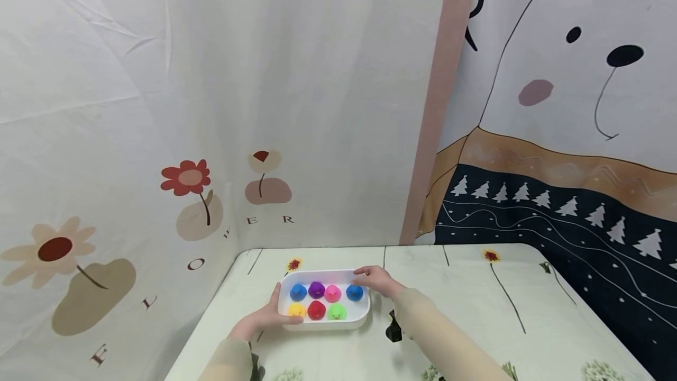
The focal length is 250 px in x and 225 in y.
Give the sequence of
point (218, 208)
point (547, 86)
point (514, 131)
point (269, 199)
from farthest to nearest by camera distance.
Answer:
point (269, 199), point (218, 208), point (514, 131), point (547, 86)

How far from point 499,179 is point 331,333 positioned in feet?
2.080

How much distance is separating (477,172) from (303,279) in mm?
598

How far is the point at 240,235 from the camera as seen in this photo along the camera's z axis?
83.1 centimetres

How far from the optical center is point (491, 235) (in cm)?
81.8

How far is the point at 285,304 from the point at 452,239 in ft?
1.847

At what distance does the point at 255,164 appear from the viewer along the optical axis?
68.2 centimetres

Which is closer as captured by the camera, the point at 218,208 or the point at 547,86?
the point at 547,86

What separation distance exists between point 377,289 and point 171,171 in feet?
1.788

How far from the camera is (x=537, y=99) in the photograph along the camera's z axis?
0.559 metres

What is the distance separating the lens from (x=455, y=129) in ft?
2.015

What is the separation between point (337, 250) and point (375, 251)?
130mm

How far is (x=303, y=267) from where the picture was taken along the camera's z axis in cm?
79.2

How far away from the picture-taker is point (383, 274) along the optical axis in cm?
59.0

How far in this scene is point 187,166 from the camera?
56.7cm

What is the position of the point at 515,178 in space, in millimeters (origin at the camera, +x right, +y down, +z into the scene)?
(470, -36, 701)

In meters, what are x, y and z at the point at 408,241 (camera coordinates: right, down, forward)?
(0.203, 0.194, 0.840)

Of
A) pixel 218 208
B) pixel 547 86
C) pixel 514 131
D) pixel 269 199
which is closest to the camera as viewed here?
pixel 547 86

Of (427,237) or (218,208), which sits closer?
(218,208)

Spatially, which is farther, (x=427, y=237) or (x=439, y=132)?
(x=427, y=237)

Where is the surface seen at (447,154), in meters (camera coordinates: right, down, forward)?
(0.262, -0.105, 0.659)

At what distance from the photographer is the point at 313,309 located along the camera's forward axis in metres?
0.635

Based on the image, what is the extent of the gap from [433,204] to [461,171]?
0.436 ft
